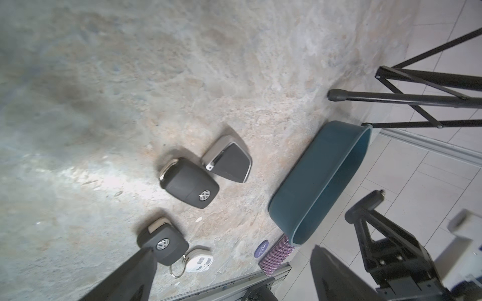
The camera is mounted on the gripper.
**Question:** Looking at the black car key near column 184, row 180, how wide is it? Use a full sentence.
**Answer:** For the black car key near column 184, row 180, the width is 33 millimeters.

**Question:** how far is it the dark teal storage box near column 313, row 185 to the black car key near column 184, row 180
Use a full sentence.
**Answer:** The dark teal storage box near column 313, row 185 and the black car key near column 184, row 180 sit about 218 millimeters from each other.

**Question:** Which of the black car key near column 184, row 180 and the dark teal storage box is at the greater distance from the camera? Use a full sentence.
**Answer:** From the camera's viewpoint, the farther of the black car key near column 184, row 180 and the dark teal storage box is the dark teal storage box.

